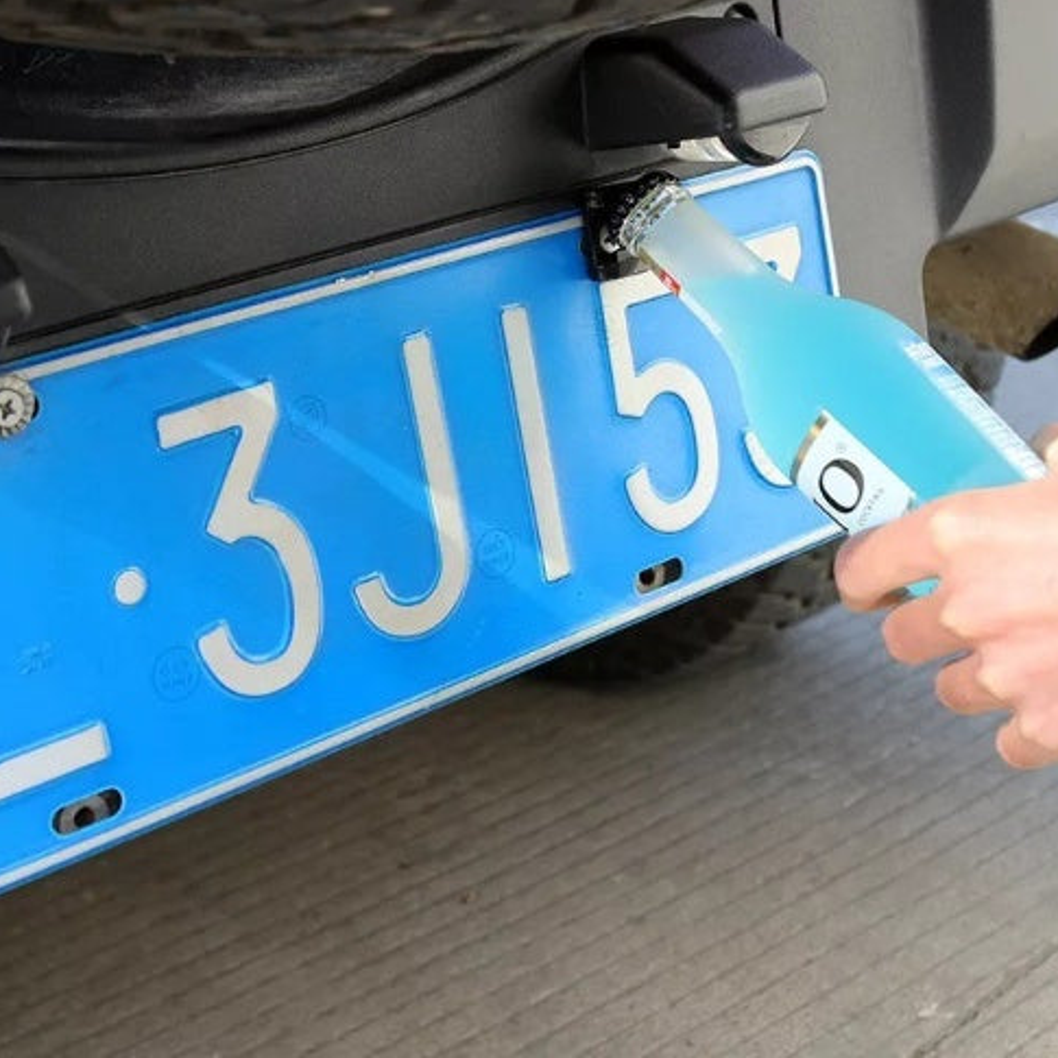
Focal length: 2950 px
What's the distance to the bottle neck from the camera position (millimetres)? A rough figure will do. 1124
Camera-to-spot at (1037, 548) range (millimetres)? A rough figure will do. 904
How far does the white bottle label at (978, 411) lie from the point of view of this shot (millimetres)? A rough figure will do. 984
Roughly how far is the exhaust pipe at (1022, 286) from the white bottle label at (978, 411) in the actual scene (millimetres)? A rough figure will do. 475
Camera distance of the exhaust pipe (millimetres)? A rough figure will do. 1449
How far away does the spot at (618, 531) sit from the point where this was shot (millimetres)? A rough figure will do. 1143
What's the distance from my viewpoint to the spot at (5, 430) (millimetres)? A rough figure will do. 992
Determine whether the spot at (760, 476) is located at a distance greater than 2000 millimetres from the camera. Answer yes or no. No
